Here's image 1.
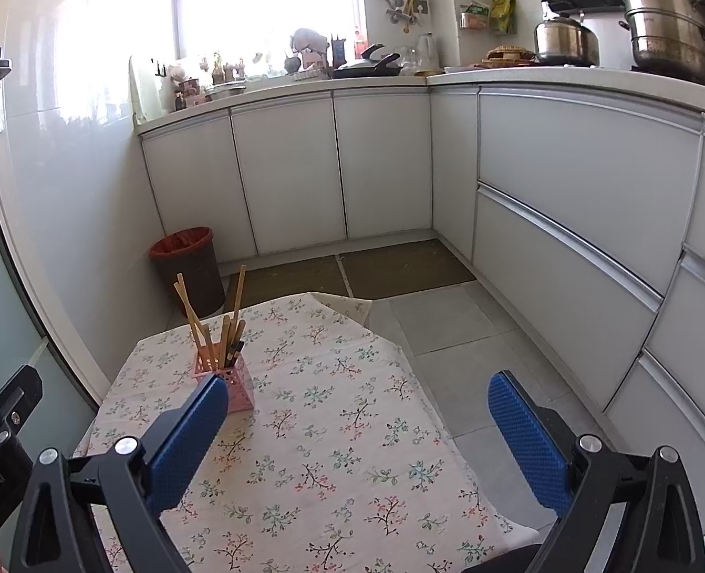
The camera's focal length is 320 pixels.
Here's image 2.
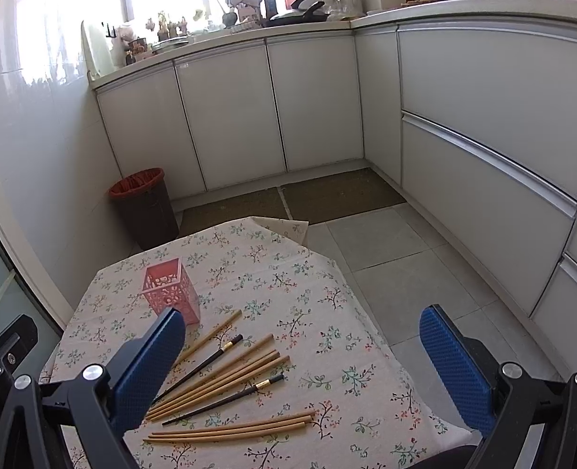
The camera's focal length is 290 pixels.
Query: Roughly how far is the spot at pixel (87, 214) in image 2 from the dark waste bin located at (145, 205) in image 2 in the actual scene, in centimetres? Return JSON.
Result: {"result_cm": 24.9}
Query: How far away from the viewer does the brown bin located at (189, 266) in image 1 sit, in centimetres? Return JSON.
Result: {"result_cm": 106.6}
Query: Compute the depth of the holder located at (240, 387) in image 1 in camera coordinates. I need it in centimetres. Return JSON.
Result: {"result_cm": 46.9}
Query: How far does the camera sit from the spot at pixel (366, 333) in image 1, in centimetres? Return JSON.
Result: {"result_cm": 64.1}
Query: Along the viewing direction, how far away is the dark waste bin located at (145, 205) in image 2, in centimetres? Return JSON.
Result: {"result_cm": 107.8}
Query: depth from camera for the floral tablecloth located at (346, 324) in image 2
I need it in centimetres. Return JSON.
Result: {"result_cm": 44.5}
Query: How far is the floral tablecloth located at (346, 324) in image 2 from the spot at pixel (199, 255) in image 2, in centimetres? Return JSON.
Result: {"result_cm": 37.6}
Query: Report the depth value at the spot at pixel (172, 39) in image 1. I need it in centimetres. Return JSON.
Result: {"result_cm": 123.0}
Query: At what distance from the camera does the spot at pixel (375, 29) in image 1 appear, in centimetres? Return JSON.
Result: {"result_cm": 138.7}
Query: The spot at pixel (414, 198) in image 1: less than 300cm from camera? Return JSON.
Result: {"result": true}
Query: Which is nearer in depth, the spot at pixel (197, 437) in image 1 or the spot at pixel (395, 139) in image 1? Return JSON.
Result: {"result": "spot at pixel (197, 437) in image 1"}
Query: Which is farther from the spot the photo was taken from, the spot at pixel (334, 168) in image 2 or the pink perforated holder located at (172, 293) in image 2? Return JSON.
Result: {"result": "spot at pixel (334, 168) in image 2"}
